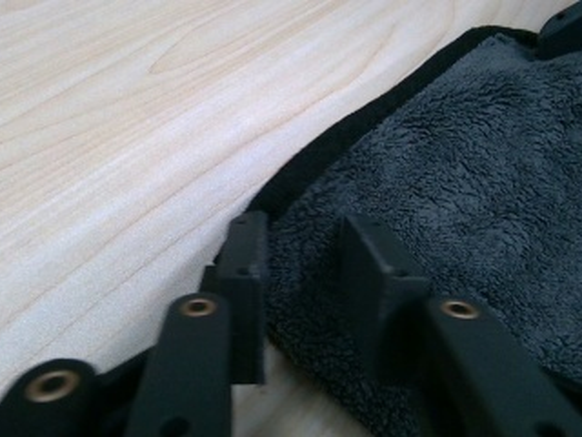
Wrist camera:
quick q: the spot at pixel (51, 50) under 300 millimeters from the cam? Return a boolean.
true

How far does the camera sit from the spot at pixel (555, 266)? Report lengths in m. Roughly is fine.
about 0.11 meters

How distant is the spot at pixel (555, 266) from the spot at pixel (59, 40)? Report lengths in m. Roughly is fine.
about 0.20 meters

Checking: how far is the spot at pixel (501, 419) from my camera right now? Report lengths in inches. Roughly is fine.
about 2 inches

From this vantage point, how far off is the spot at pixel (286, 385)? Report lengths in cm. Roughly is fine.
about 9 centimeters

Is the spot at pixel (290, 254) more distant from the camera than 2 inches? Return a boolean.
true

